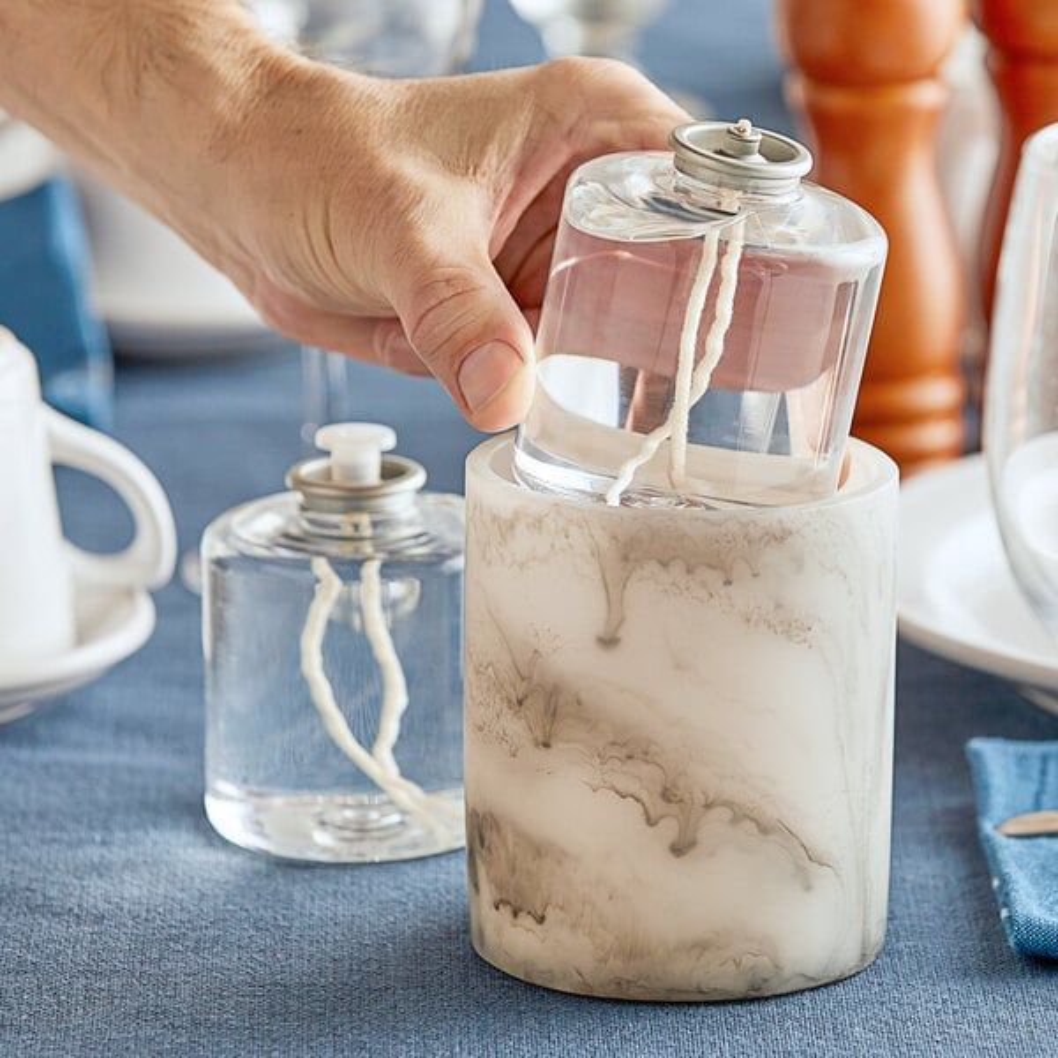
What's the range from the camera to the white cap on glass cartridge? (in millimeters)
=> 770 mm
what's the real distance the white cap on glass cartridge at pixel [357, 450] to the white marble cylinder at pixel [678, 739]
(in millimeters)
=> 137 mm
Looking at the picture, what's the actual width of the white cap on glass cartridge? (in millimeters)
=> 19 mm
